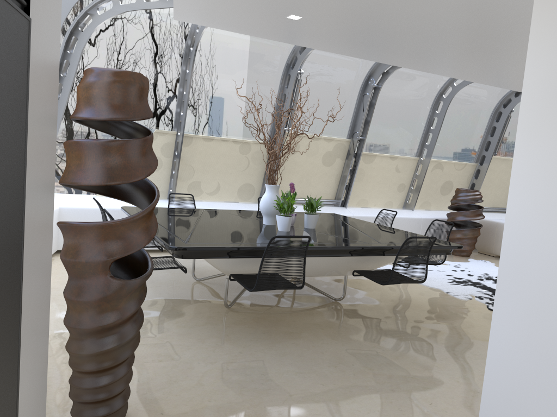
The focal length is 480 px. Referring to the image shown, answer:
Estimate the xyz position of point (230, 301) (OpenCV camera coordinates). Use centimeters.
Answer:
(-48, 94, 490)

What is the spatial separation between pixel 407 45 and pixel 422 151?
12.3 feet

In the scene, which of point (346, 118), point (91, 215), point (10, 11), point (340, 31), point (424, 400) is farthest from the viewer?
point (346, 118)

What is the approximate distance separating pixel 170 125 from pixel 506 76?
15.8 feet

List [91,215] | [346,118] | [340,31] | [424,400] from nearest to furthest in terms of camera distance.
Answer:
[424,400] < [340,31] < [91,215] < [346,118]

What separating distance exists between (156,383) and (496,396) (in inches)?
77.2

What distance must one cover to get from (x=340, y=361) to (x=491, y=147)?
733 cm

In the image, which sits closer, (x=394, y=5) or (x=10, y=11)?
(x=10, y=11)

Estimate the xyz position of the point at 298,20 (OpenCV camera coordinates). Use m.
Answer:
(0.21, -1.93, 4.96)

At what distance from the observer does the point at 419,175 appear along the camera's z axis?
29.8 feet

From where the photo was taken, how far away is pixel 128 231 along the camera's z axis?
2332mm

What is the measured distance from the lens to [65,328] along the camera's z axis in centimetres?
380

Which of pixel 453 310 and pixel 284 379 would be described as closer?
pixel 284 379

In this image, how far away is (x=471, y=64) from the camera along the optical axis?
6220mm

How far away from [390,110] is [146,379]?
666cm

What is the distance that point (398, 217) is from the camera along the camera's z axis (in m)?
8.74

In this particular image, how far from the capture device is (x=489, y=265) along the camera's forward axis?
26.6ft

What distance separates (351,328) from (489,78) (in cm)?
465

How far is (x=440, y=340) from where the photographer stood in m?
4.27

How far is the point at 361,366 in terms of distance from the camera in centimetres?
356

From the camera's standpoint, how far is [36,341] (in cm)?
173

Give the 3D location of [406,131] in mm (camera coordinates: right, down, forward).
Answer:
(2313, -1406, 8747)
